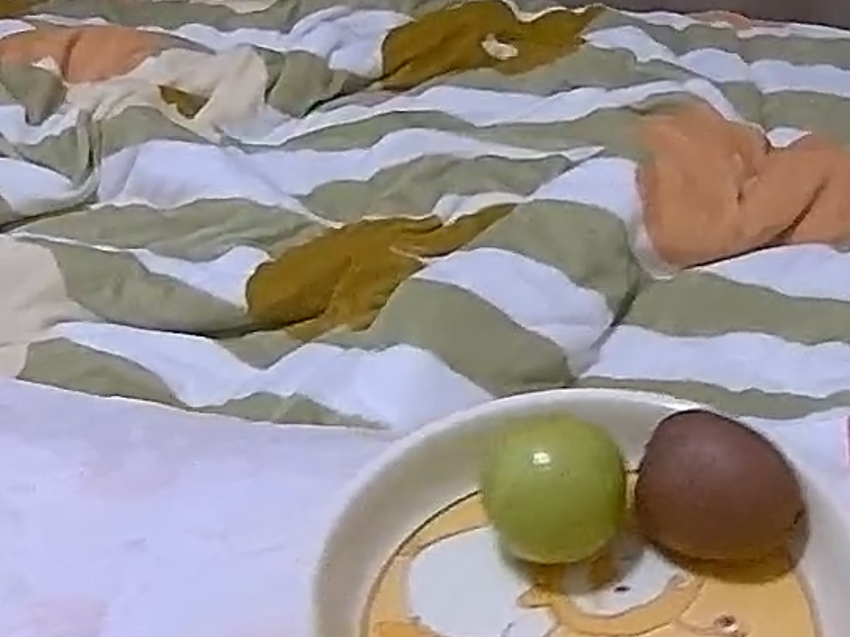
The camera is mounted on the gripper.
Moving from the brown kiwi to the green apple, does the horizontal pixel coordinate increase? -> No.
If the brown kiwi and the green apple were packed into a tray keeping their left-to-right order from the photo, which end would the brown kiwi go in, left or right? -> Right.
